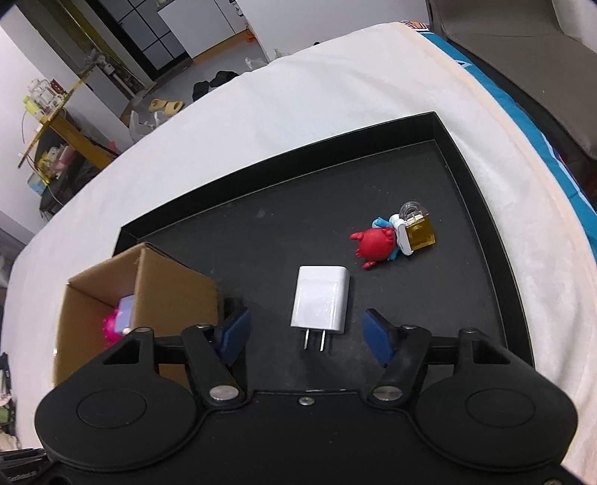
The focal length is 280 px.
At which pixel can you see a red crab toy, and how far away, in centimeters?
(377, 243), 18.6 centimeters

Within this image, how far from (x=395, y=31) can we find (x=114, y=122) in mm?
1806

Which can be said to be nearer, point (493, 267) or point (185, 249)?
point (493, 267)

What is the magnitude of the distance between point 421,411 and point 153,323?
148 millimetres

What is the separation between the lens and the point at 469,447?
0.115 ft

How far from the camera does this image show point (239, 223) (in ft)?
0.89

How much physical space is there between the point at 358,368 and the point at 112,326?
228 mm

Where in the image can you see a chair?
(522,56)

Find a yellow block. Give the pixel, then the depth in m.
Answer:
(419, 233), 0.182 m

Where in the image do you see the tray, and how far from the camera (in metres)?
(466, 179), 0.182 metres

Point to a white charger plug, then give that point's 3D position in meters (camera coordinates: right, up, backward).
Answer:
(322, 302), at (0.010, -0.038, -0.186)

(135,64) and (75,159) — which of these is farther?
(135,64)

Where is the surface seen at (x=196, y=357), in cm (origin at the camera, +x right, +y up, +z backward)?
(-3.2, -3.2, -7.1)

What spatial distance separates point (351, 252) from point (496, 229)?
0.11m

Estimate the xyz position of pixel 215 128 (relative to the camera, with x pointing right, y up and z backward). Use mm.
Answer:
(-146, 187, -396)

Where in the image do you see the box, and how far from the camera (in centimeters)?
[163, 299], 15.4 centimeters

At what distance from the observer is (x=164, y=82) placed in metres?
2.12

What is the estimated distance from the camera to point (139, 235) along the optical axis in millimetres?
334

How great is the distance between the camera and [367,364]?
0.18m

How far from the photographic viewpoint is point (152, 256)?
0.16 m

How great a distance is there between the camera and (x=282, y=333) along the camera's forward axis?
0.21 metres

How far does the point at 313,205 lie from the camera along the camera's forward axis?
0.25 meters

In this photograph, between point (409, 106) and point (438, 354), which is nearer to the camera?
point (438, 354)
